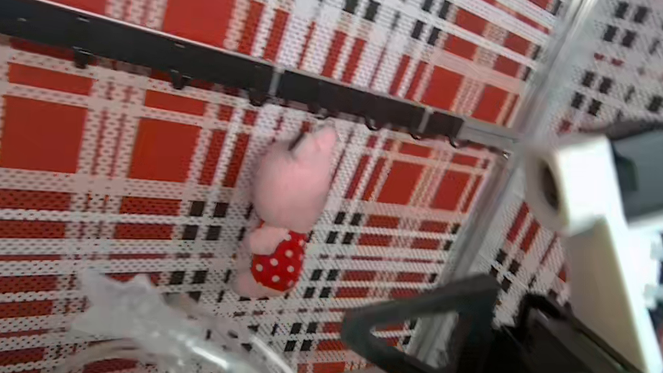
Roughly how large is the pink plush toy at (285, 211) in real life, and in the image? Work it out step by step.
True span ~ 18.3 cm
Edge pixels: (270, 296), (300, 137)
Apparent span = sqrt((300 - 270)**2 + (296 - 137)**2) = 162 px
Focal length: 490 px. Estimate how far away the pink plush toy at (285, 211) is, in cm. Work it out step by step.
Distance from the camera = focal length * true span / apparent span = 490 * 18.3 / 162 = 55.4 cm
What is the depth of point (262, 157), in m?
0.554
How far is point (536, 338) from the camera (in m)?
0.210
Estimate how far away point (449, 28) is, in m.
0.662
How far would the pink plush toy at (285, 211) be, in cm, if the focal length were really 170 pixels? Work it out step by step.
Distance from the camera = focal length * true span / apparent span = 170 * 18.3 / 162 = 19.2 cm
